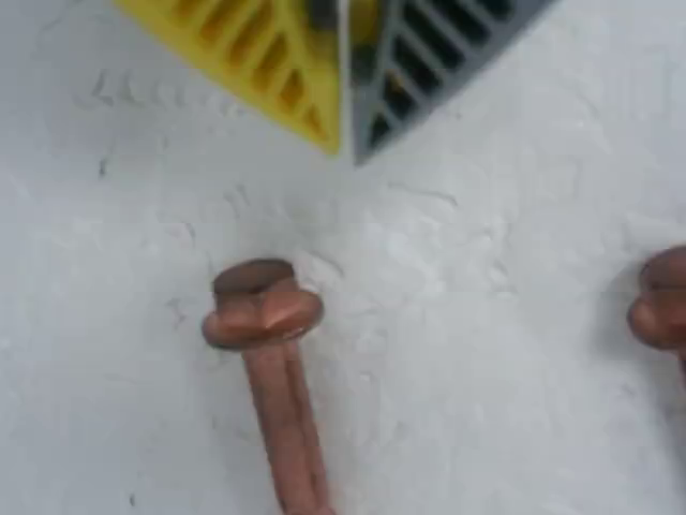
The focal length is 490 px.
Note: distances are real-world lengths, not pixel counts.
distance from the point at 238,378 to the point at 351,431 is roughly 0.037 metres
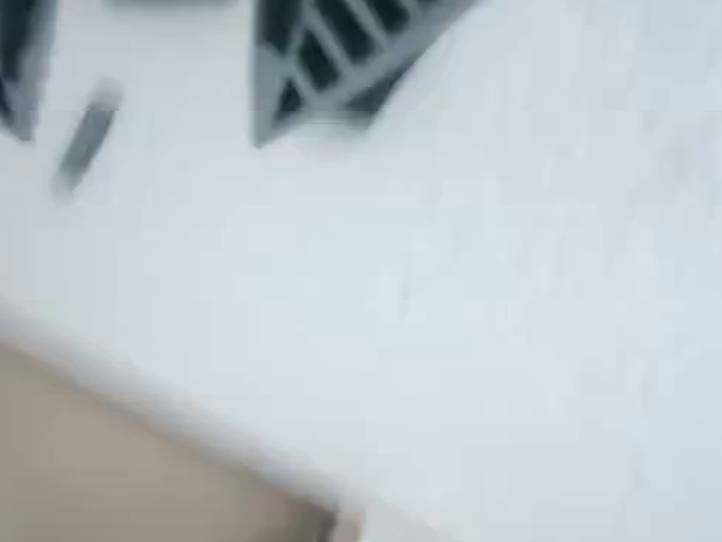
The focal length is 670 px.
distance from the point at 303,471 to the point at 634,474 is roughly 0.165 metres
